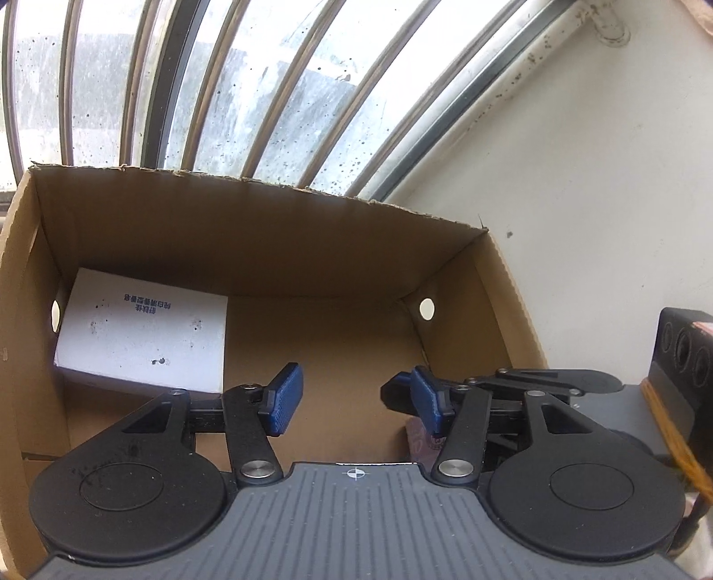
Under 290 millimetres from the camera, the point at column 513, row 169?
No
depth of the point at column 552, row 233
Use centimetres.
54.0 centimetres
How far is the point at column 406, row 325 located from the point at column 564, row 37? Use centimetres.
60.9 centimetres
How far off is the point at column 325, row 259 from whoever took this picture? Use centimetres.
21.3 centimetres
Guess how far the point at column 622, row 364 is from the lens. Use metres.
0.425 metres
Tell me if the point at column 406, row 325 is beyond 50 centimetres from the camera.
No
